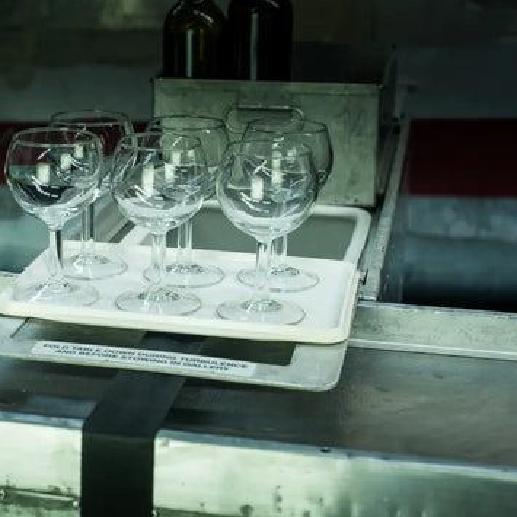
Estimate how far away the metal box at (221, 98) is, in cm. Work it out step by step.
Edge pixels: (154, 115), (379, 122)
Real size ≈ 38.0 cm
Apparent size = √((379 - 154)² + (122 - 115)²) = 225 px
Focal length ≈ 1150 px
Distance = focal length × real size / apparent size = 1150 × 38.0 / 225 = 194.2 cm
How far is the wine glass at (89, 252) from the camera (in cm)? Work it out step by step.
Edge pixels: (88, 110), (107, 278)
Real size ≈ 20.6 cm
Apparent size = √((107 - 88)² + (278 - 110)²) = 169 px
Distance = focal length × real size / apparent size = 1150 × 20.6 / 169 = 140.2 cm
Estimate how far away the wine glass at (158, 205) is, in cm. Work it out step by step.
Edge pixels: (162, 131), (151, 314)
Real size ≈ 19.2 cm
Apparent size = √((162 - 151)² + (314 - 131)²) = 183 px
Distance = focal length × real size / apparent size = 1150 × 19.2 / 183 = 120.7 cm
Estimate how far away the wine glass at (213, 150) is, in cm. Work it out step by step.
Edge pixels: (183, 114), (207, 286)
Real size ≈ 20.4 cm
Apparent size = √((207 - 183)² + (286 - 114)²) = 174 px
Distance = focal length × real size / apparent size = 1150 × 20.4 / 174 = 134.8 cm
